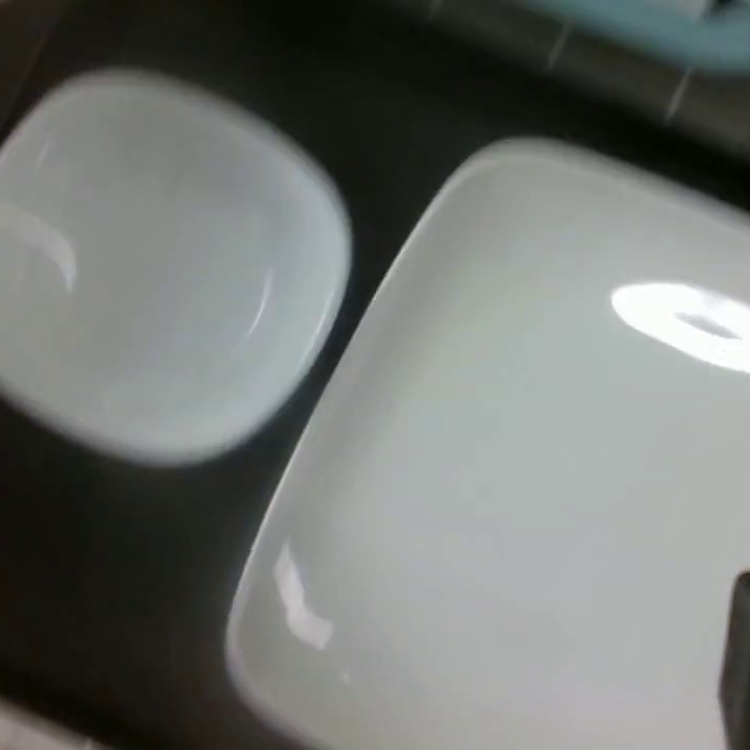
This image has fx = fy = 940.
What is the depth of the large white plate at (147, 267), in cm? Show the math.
Physical size ≈ 13.0 cm
Edge pixels: (65, 433), (229, 105)
Size in the image = √((229 - 65)² + (433 - 105)²) = 367 px
Distance from the camera = focal length · physical size / size in the image = 940 · 13.0 / 367 = 33.3 cm
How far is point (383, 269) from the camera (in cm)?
34.0
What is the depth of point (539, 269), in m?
0.337
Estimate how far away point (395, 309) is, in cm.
33.2
